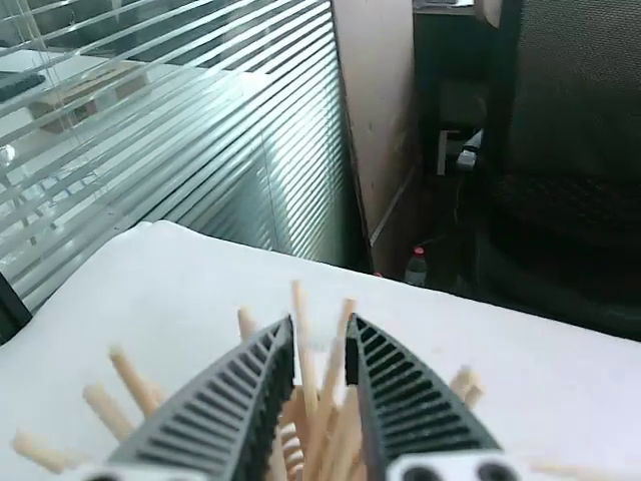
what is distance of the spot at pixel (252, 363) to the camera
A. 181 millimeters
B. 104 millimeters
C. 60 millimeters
B. 104 millimeters

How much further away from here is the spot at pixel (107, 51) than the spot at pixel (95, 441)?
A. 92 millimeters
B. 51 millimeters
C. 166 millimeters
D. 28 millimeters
C. 166 millimeters

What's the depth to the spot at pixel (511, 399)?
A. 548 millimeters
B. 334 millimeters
B. 334 millimeters

